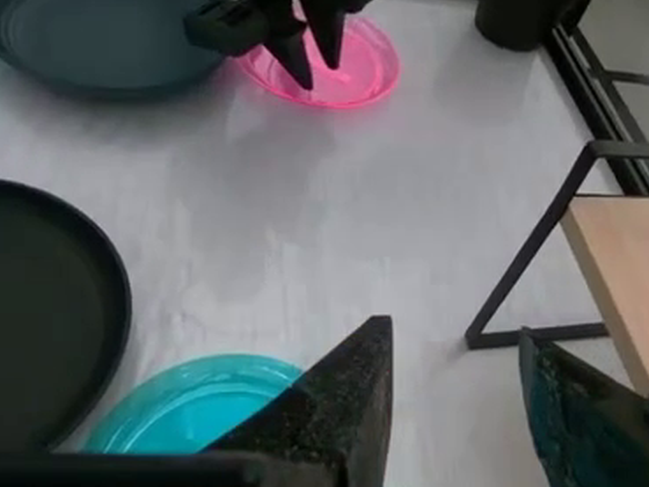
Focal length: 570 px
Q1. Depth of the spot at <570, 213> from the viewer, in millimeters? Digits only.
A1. 268

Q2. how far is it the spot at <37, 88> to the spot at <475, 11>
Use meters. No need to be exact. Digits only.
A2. 0.46

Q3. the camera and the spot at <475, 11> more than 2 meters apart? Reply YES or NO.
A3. NO

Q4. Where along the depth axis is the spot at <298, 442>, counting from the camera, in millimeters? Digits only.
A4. 62

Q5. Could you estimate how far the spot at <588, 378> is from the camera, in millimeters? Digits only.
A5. 73

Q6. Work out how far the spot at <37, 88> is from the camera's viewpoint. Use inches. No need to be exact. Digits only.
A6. 18

